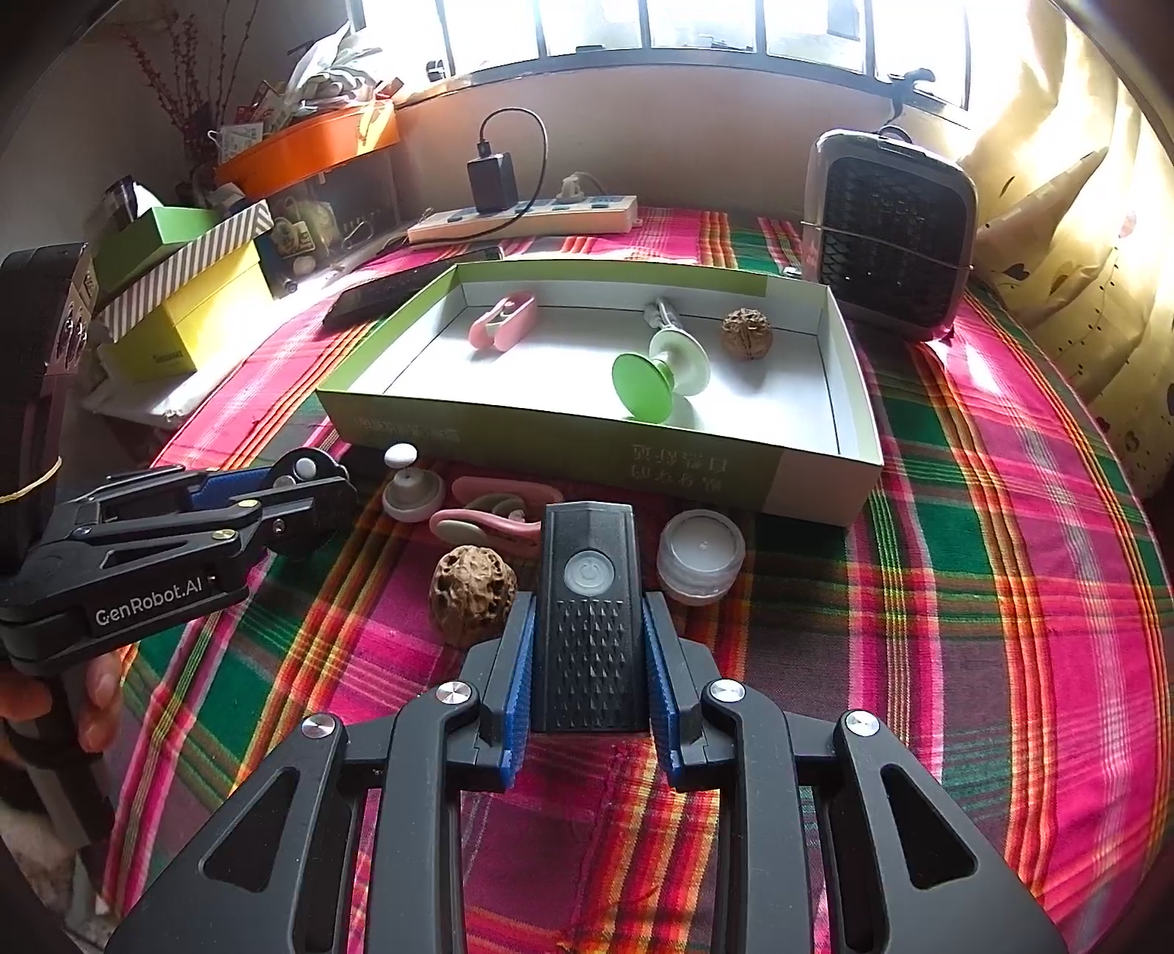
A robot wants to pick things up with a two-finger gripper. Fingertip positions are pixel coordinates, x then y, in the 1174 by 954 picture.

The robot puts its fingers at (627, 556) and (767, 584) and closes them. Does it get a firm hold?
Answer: Yes

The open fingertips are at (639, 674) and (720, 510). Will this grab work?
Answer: No

